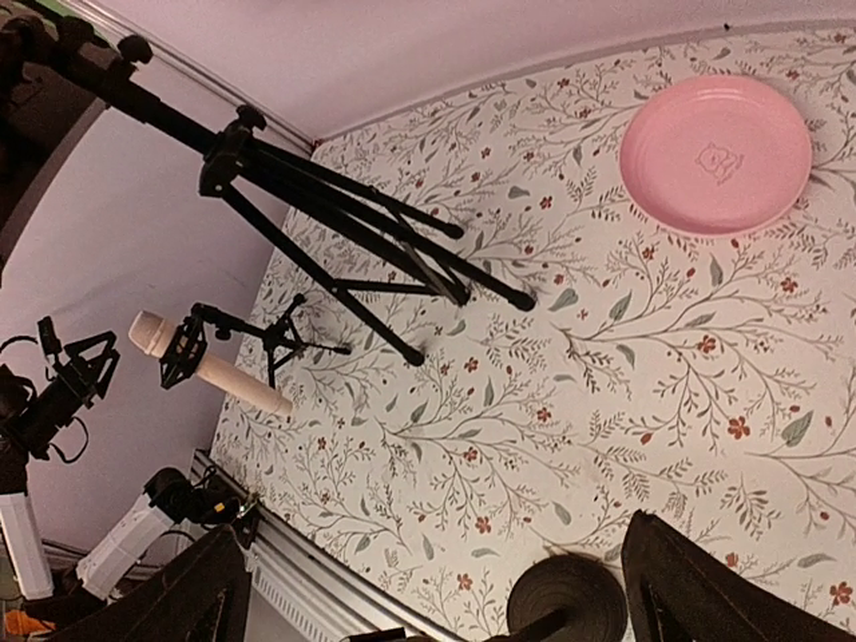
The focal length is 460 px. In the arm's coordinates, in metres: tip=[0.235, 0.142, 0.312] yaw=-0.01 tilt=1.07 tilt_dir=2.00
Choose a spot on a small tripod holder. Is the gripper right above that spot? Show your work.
Small tripod holder: at (310, 179)
Where the gripper would land: (671, 515)
Gap right in the picture ≈ -0.154 m
Gap up in the picture ≈ 0.250 m
Picture right, in the arm's axes = (cos(yaw), sin(yaw)) = (cos(-0.01), sin(-0.01)) = (1.000, -0.010)
Picture up, in the arm's axes = (-sin(yaw), cos(yaw)) = (0.010, 1.000)
Move = gap right · picture right + gap up · picture up = -0.154 · (1.000, -0.010) + 0.250 · (0.010, 1.000) = (-0.151, 0.252) m
New position = tip + move = (0.235, 0.142) + (-0.151, 0.252) = (0.084, 0.394) m
Length of the move = √((-0.151)² + 0.252²) = 0.294 m
Lined up (within 0.02 m)? 0.294 ≥ 0.02, so no
